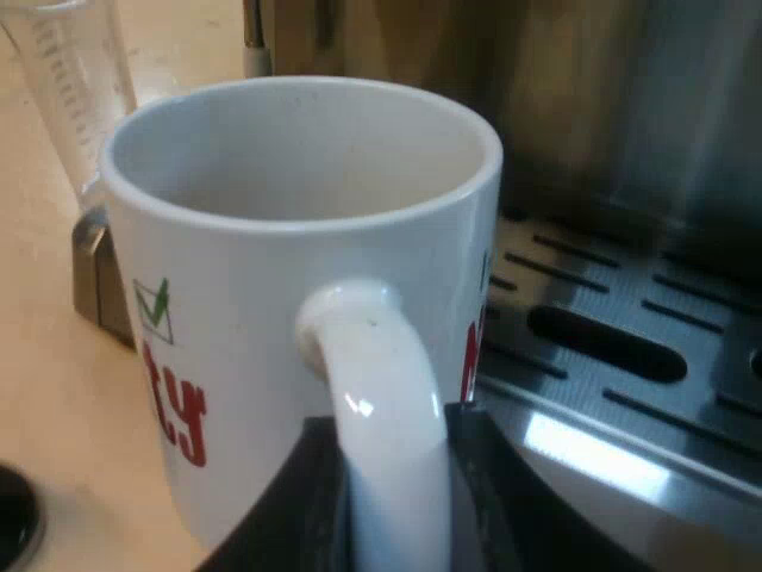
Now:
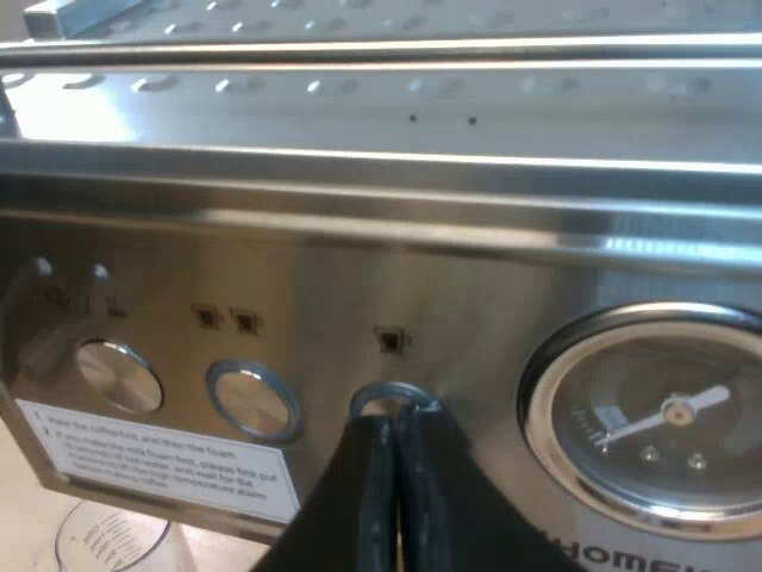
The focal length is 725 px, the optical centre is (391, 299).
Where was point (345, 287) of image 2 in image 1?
out of view
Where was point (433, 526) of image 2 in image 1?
on the gripper
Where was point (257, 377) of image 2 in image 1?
out of view
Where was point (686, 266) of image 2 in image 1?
out of view
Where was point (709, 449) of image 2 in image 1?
out of view
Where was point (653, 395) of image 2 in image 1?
out of view
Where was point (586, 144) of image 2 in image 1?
out of view
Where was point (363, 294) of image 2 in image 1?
out of view
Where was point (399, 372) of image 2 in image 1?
out of view
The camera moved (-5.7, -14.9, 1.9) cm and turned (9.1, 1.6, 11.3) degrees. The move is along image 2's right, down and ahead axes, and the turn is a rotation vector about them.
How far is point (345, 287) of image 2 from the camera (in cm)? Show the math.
Match in image 1: out of view, so can't triangulate
Depth by eye ≈ 11.3 cm
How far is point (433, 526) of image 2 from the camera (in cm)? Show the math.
Match in image 1: it moves with the camera, so can't triangulate
Depth by eye ≈ 8.3 cm
